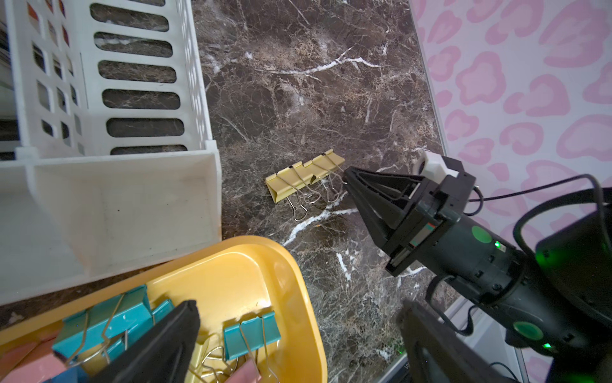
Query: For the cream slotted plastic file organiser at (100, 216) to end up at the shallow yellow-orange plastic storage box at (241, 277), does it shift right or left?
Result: right
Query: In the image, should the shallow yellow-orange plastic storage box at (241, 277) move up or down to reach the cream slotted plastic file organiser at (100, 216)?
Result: up
